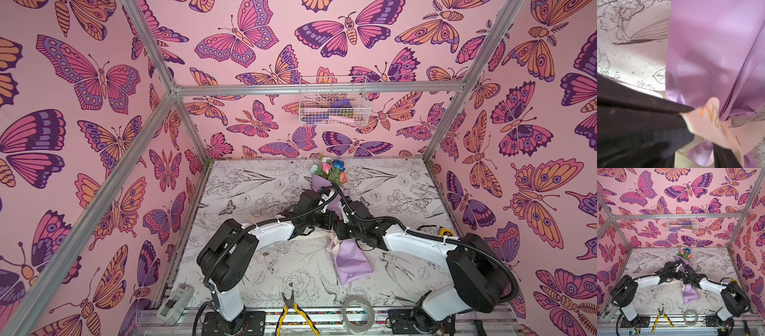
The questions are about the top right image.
distance, fingertips to the ribbon near 709,120 - 4.0 centimeters.
